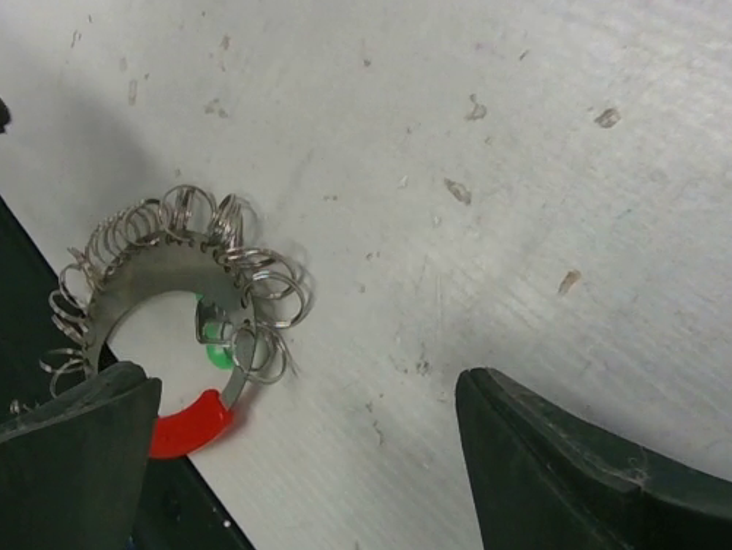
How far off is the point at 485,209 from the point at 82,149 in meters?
0.220

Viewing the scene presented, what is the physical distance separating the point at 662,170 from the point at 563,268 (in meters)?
0.034

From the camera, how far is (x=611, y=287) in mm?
168

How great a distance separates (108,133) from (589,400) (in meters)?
0.244

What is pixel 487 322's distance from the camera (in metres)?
0.187

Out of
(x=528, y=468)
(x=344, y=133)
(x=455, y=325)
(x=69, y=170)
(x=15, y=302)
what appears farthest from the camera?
(x=15, y=302)

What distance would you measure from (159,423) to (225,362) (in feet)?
0.131

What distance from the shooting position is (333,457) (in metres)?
0.219

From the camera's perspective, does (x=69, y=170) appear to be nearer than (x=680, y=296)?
No

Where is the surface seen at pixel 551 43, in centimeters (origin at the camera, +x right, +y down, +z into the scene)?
(5.0, -6.3, 17.8)

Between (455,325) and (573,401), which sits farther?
(455,325)

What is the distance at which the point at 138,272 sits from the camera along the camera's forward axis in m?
0.280

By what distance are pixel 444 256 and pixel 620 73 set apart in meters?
0.067

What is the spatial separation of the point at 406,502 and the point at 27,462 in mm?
142

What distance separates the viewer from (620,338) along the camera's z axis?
0.166 meters

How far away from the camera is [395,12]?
20.7 cm

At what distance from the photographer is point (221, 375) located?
0.825 feet

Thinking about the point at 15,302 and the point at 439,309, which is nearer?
the point at 439,309

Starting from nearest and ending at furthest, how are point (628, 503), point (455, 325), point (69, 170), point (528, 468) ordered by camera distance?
point (628, 503), point (528, 468), point (455, 325), point (69, 170)

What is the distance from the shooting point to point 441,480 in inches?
7.67

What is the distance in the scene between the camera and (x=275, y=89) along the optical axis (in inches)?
9.28

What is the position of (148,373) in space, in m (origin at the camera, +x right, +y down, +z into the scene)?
(-0.099, 0.045, 0.279)

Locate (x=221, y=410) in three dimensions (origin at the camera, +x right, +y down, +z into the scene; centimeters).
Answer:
(-5.6, 5.2, 24.1)
